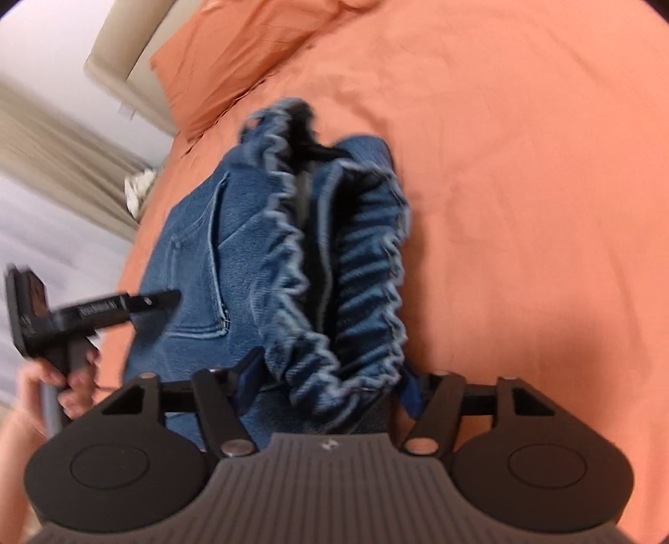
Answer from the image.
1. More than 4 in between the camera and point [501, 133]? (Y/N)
Y
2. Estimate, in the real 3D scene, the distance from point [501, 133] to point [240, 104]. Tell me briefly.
Around 27.1 in, point to point.
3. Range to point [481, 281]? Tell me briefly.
I'd say 6.1 in.
